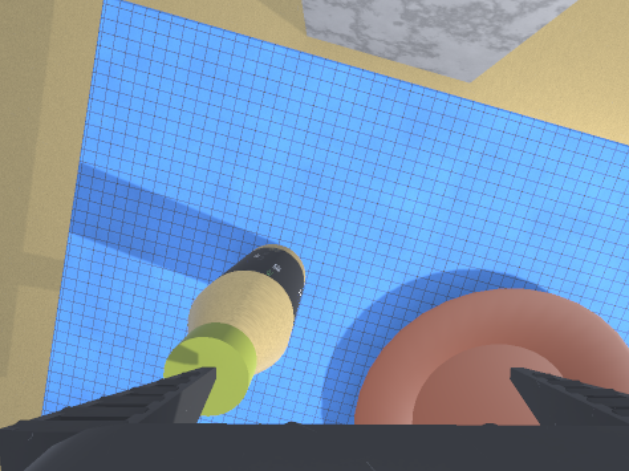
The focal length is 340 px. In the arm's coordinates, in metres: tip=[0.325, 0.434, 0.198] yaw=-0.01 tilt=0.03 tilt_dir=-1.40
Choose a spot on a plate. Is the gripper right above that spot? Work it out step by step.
Plate: pixel (479, 356)
Spot straight below the gripper: (344, 270)
Gap right in the picture: about 0.106 m
Gap up in the picture: about -0.067 m
Picture right, in the arm's axes = (cos(yaw), sin(yaw)) = (cos(-0.01), sin(-0.01)) = (1.000, -0.010)
Picture up, in the arm's axes = (-sin(yaw), cos(yaw)) = (0.010, 1.000)
Move = gap right * picture right + gap up * picture up = 0.106 * (1.000, -0.010) + (-0.067) * (0.010, 1.000) = (0.105, -0.068) m
Goal = tip + move = (0.325, 0.434) + (0.105, -0.068) = (0.430, 0.366) m
Length of the move = sqrt(0.105^2 + (-0.068)^2) = 0.125 m
Lined up (within 0.02 m)? 0.125 >= 0.02, so no
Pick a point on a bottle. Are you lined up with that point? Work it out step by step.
Bottle: pixel (242, 324)
Spot straight below the gripper: (344, 270)
Gap right in the picture: about -0.046 m
Gap up in the picture: about 0.009 m (as if seen from straight overhead; perspective puts the point's pixel below the landing spot)
Picture right, in the arm's axes = (cos(yaw), sin(yaw)) = (cos(-0.01), sin(-0.01)) = (1.000, -0.010)
Picture up, in the arm's axes = (-sin(yaw), cos(yaw)) = (0.010, 1.000)
Move = gap right * picture right + gap up * picture up = -0.046 * (1.000, -0.010) + 0.009 * (0.010, 1.000) = (-0.046, 0.009) m
Goal = tip + move = (0.325, 0.434) + (-0.046, 0.009) = (0.279, 0.443) m
Length of the move = sqrt((-0.046)^2 + 0.009^2) = 0.047 m
Lined up (within 0.02 m)? 0.047 >= 0.02, so no
